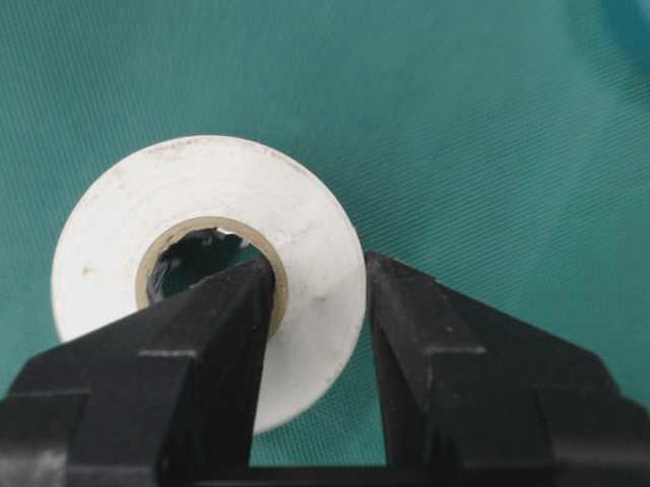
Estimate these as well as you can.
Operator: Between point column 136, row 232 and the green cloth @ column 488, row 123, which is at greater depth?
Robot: green cloth @ column 488, row 123
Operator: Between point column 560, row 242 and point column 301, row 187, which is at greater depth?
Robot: point column 560, row 242
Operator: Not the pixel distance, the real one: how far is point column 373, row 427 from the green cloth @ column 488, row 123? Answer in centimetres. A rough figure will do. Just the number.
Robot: 10
